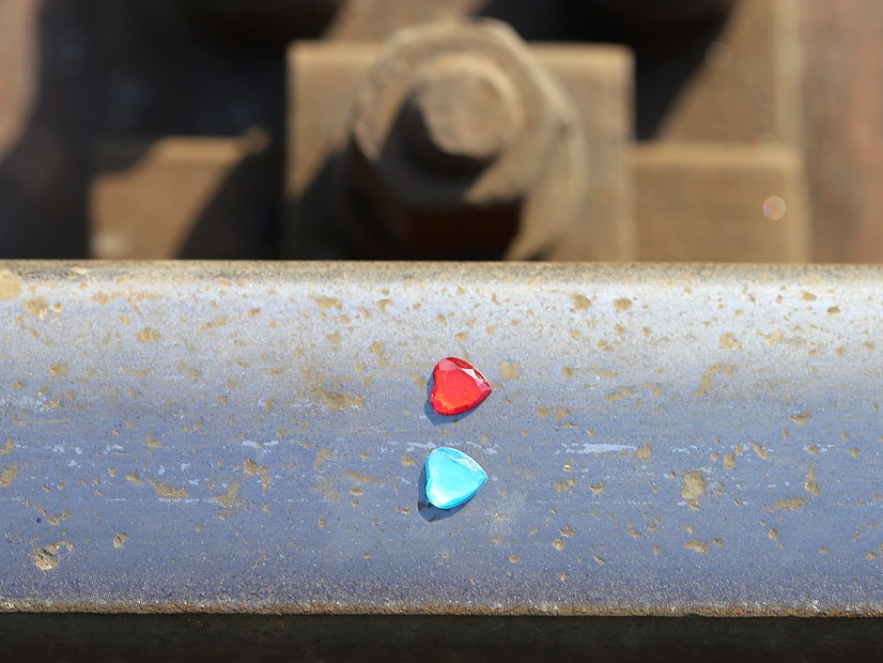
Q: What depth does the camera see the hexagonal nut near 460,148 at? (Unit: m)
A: 0.338 m.
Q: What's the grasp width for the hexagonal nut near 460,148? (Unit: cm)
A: 5.2 cm.
